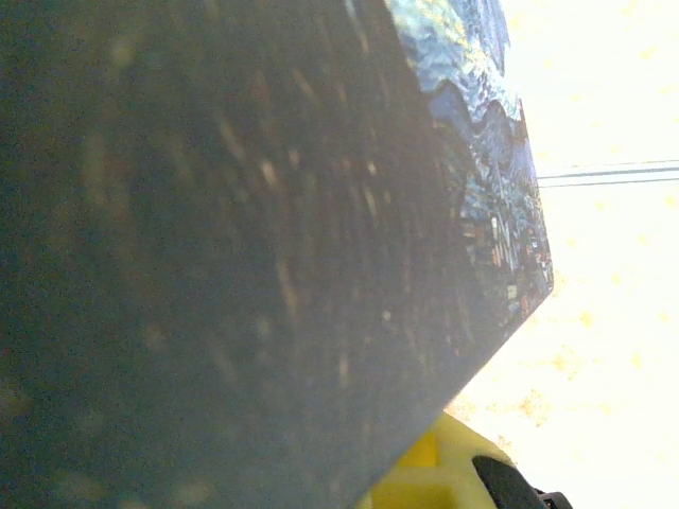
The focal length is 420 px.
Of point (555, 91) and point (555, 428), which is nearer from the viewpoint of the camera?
point (555, 91)

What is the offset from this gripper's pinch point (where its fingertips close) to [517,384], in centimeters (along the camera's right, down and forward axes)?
(30.5, 18.1, 60.2)

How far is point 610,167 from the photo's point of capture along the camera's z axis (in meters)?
0.768

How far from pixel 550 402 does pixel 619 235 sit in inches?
13.05

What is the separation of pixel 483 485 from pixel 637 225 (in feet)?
2.906

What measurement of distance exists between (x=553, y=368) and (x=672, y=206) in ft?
1.255

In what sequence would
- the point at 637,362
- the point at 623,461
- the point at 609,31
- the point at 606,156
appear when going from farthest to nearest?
1. the point at 606,156
2. the point at 637,362
3. the point at 623,461
4. the point at 609,31

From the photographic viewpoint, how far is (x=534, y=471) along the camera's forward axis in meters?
0.650

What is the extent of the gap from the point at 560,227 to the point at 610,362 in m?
0.248

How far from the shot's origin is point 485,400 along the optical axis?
69.2 cm

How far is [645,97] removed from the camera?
611 mm

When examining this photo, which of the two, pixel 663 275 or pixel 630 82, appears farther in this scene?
pixel 663 275

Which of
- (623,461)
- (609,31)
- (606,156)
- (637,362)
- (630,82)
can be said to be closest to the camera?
(609,31)

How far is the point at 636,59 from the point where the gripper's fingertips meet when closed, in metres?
0.669

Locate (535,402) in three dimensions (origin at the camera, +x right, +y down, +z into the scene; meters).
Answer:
(0.331, 0.242, 0.683)

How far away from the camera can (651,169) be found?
0.760m

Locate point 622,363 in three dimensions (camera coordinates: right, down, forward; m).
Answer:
(0.478, 0.179, 0.686)

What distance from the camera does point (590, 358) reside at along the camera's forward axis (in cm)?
69.4

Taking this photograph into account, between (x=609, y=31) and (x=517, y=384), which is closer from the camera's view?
(x=609, y=31)

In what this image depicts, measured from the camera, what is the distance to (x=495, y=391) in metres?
0.695

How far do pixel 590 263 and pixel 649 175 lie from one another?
0.202 meters

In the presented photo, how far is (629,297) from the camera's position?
71.9 centimetres

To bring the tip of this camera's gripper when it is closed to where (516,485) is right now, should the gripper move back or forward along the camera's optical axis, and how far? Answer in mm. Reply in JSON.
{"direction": "back", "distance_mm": 38}

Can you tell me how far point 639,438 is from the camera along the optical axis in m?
0.648

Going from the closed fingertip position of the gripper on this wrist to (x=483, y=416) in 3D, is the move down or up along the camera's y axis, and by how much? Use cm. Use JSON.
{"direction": "down", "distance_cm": 23.0}

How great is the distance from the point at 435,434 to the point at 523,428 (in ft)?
2.344

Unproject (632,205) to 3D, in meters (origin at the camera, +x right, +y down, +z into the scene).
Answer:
(0.555, -0.094, 0.769)
